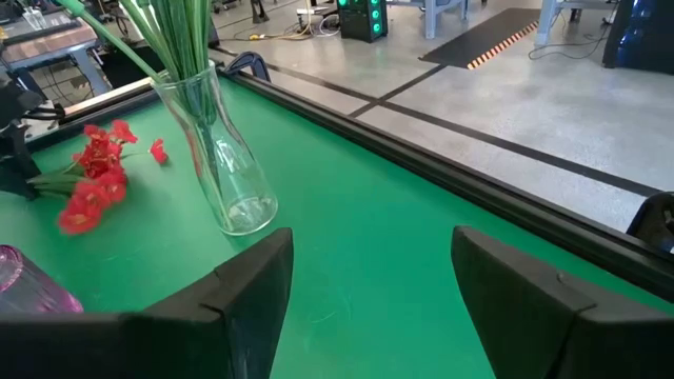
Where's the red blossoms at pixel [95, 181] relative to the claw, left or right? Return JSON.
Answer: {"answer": "left"}
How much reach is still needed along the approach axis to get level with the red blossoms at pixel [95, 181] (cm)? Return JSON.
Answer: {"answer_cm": 24.9}
